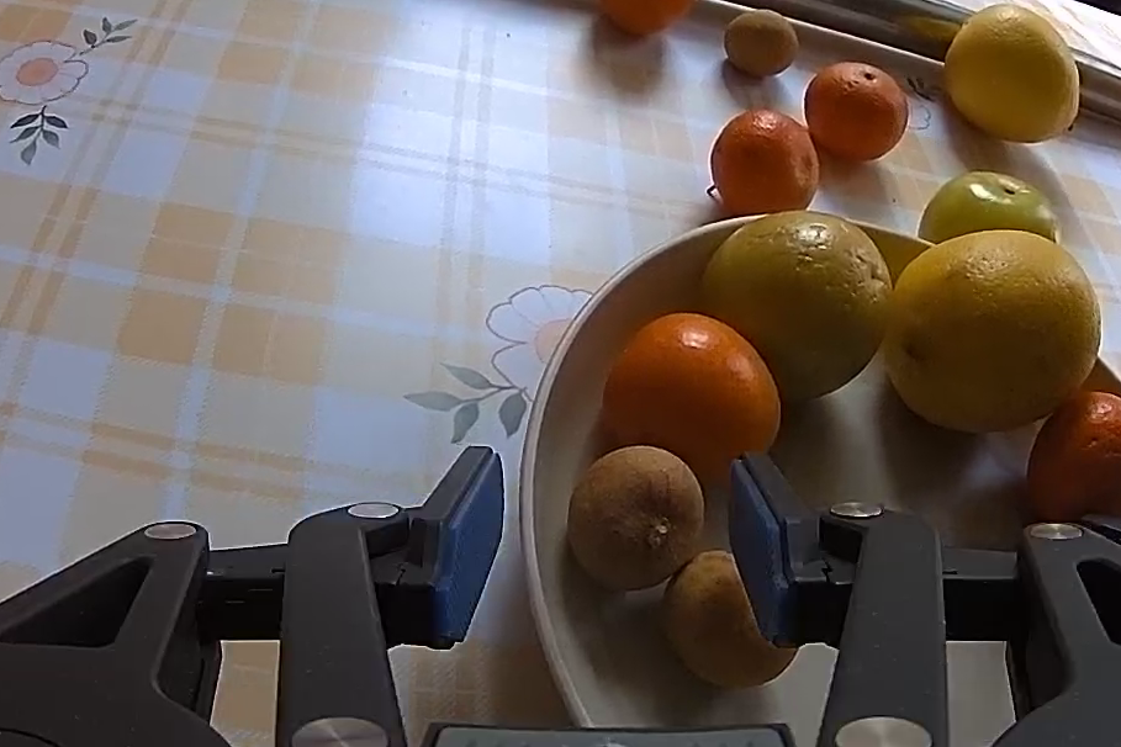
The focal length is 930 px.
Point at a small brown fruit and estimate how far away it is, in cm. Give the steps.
Pixel: (638, 499)
Endpoints: (635, 446), (635, 588)
Span in pixels = 588 - 446 = 142 px
True span ~ 2.8 cm
Distance from the camera = focal length * true span / span in pixels = 930 * 2.8 / 142 = 18.3 cm
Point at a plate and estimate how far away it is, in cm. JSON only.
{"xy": [850, 444], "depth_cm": 23.2}
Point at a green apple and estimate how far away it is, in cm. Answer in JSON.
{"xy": [981, 200], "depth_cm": 27.2}
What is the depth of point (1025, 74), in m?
0.35
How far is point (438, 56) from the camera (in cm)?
29.8
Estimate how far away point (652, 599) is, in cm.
18.1
